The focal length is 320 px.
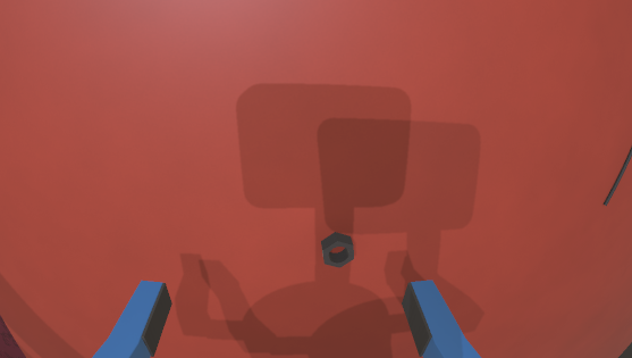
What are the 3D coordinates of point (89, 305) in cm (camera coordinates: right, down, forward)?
(-12.9, 7.5, 14.3)

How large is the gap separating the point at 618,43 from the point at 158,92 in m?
0.227

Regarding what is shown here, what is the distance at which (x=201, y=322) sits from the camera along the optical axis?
0.502 feet

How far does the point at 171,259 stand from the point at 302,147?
7.9 cm

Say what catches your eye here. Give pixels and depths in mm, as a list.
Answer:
- nut (338, 256): 138 mm

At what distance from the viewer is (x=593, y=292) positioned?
0.664 feet

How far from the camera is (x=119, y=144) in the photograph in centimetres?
10.8

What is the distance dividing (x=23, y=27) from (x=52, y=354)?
0.238 meters

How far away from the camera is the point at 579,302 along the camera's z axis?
20.3 cm

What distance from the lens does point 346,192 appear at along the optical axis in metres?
0.127

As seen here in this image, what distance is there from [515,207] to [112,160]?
0.186 metres

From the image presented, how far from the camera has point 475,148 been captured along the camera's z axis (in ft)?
0.411

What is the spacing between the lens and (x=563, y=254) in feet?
0.548

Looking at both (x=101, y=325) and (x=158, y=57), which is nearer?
(x=158, y=57)

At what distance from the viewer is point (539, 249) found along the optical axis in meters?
0.160

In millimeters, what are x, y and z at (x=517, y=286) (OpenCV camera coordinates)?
(131, 68, 172)
